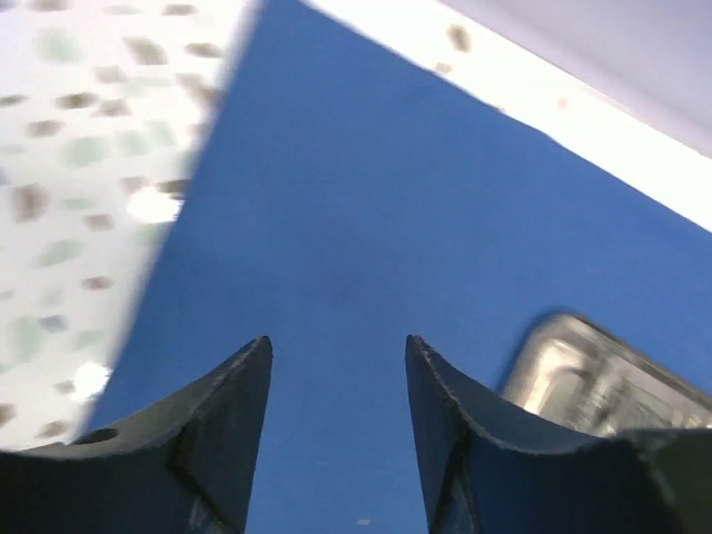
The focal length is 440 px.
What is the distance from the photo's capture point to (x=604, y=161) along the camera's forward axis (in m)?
0.34

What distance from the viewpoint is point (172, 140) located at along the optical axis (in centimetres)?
25.4

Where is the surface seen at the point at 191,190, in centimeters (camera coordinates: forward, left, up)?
(25.9, 10.3, 4.8)

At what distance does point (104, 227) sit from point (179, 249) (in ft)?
0.14

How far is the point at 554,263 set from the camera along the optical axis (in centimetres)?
32.8

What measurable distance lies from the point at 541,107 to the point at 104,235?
1.011 ft

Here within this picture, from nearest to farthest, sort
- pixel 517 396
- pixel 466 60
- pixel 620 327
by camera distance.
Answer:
pixel 466 60 → pixel 517 396 → pixel 620 327

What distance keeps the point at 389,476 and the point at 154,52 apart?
311mm

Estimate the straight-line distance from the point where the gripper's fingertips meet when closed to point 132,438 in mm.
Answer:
84

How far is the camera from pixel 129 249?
252mm

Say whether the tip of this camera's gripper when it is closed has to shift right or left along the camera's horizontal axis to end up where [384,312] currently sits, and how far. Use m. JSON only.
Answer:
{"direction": "right", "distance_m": 0.023}

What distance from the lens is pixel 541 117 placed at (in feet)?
1.05

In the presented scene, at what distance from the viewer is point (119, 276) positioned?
9.92 inches

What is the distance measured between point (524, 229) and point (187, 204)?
0.23 meters

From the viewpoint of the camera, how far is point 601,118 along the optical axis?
336 mm

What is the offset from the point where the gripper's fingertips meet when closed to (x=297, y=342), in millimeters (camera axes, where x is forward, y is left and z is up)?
(133, 34, -22)

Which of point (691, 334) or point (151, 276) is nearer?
point (151, 276)

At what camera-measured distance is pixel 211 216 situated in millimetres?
263

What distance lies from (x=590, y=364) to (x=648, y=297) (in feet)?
0.25

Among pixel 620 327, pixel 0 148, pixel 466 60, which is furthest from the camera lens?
pixel 620 327

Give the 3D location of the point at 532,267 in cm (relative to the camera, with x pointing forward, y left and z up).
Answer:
(32.3, -12.6, 0.2)

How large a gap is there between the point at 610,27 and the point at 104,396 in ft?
1.29

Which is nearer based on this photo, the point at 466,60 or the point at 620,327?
the point at 466,60

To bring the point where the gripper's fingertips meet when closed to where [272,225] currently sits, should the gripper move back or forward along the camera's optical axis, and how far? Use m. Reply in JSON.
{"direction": "forward", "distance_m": 0.124}

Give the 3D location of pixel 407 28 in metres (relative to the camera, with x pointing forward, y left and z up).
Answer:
(0.289, -0.030, 0.163)

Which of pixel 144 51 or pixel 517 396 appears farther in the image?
pixel 517 396

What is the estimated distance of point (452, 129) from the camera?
0.980ft
